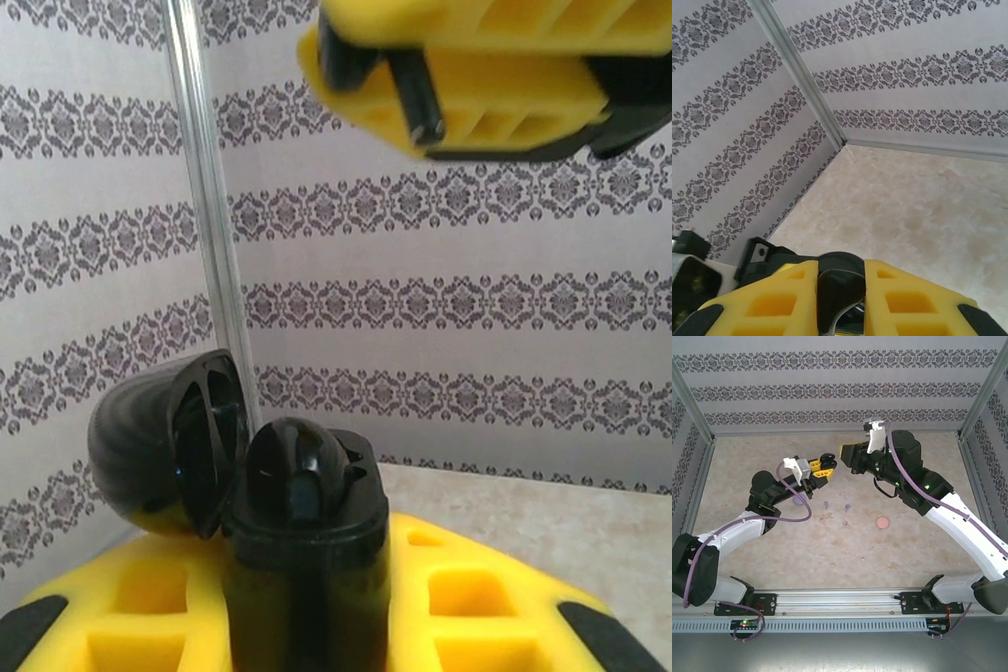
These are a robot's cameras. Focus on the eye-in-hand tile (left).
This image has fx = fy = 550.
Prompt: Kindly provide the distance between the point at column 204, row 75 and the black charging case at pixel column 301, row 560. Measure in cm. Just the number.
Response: 82.1

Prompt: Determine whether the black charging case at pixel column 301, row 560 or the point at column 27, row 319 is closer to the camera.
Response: black charging case at pixel column 301, row 560

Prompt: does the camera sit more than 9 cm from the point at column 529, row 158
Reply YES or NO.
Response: YES

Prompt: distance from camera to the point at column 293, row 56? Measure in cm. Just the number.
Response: 70.8

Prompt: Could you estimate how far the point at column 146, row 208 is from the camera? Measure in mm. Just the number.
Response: 711

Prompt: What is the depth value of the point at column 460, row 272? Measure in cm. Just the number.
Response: 70.8

